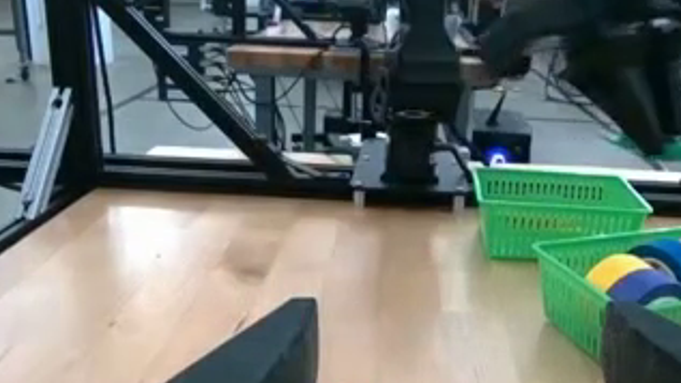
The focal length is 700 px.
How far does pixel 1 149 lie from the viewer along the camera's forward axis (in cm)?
85.3

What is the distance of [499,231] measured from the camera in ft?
2.018

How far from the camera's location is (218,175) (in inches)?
31.15

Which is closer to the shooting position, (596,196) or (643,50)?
(643,50)

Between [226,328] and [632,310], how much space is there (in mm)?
424

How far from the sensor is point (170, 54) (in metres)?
0.739

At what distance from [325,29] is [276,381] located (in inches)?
84.27

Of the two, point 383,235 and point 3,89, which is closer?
point 383,235

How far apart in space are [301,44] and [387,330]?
1571 mm

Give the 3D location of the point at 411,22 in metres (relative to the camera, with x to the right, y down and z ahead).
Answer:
(0.073, -0.169, 0.701)

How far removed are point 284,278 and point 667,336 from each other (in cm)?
49.8

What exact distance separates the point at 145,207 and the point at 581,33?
1.619 feet

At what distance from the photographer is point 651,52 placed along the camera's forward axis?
40.5 centimetres

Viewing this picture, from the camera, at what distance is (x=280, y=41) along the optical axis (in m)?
1.992

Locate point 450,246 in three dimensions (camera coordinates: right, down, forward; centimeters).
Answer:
(10.4, 5.1, 64.5)

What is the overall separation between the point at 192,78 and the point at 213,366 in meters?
0.691

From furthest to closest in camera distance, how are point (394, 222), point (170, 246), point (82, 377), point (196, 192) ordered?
point (196, 192) > point (394, 222) > point (170, 246) > point (82, 377)

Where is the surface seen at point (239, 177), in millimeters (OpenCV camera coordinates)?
(-109, -15, 784)

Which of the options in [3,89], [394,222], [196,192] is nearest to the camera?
[394,222]

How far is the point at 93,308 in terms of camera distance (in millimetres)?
522

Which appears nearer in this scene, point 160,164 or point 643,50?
point 643,50

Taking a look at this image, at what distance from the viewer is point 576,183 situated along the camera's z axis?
0.667m

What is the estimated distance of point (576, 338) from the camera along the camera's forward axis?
47.4 centimetres
